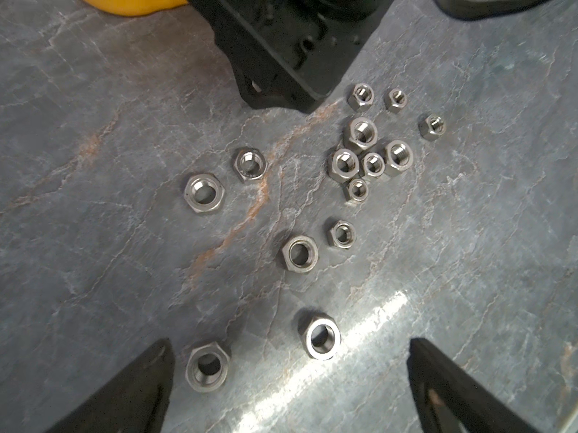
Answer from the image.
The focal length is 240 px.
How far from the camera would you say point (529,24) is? 27.0 cm, roughly.
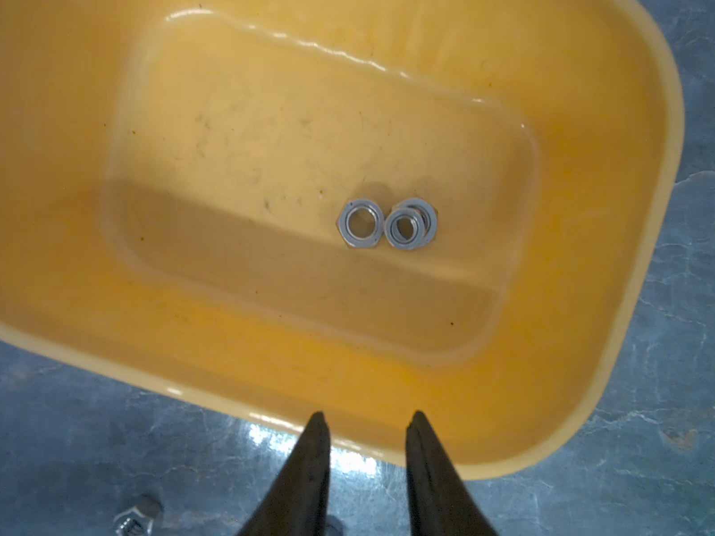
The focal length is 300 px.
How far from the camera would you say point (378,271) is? 15.9 cm, roughly.
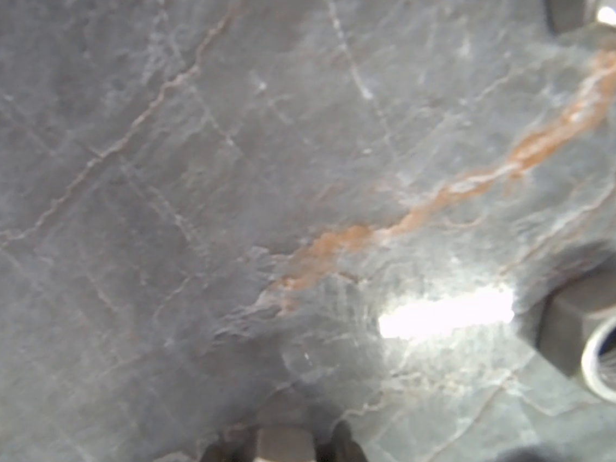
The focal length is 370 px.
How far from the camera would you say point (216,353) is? 8.5 cm, roughly.
